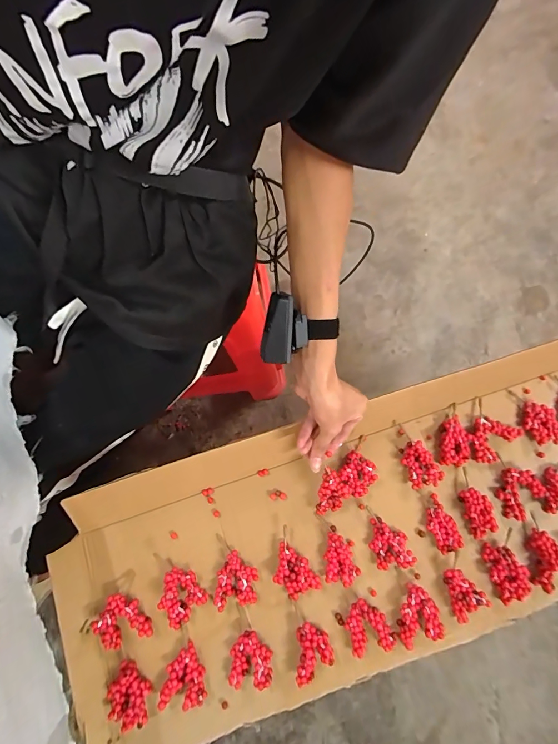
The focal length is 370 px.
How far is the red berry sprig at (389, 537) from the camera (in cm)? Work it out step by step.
Endpoints: (369, 510), (392, 566)
Real size ≈ 7.9 cm
Size in pixels = √((392 − 369)² + (566 − 510)²) = 61 px
Depth = focal length × real size ÷ size in pixels = 370 × 7.9 ÷ 61 = 47.9 cm
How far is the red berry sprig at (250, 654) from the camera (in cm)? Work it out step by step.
Endpoints: (253, 630), (253, 687)
Real size ≈ 6.9 cm
Size in pixels = 687 − 630 = 57 px
Depth = focal length × real size ÷ size in pixels = 370 × 6.9 ÷ 57 = 44.8 cm
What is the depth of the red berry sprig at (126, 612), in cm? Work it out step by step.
Endpoints: (91, 631), (138, 600)
Real size ≈ 6.9 cm
Size in pixels = √((138 − 91)² + (631 − 600)²) = 56 px
Depth = focal length × real size ÷ size in pixels = 370 × 6.9 ÷ 56 = 45.6 cm
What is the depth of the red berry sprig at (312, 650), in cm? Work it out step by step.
Endpoints: (306, 621), (305, 686)
Real size ≈ 7.8 cm
Size in pixels = √((306 − 305)² + (686 − 621)²) = 65 px
Depth = focal length × real size ÷ size in pixels = 370 × 7.8 ÷ 65 = 44.4 cm
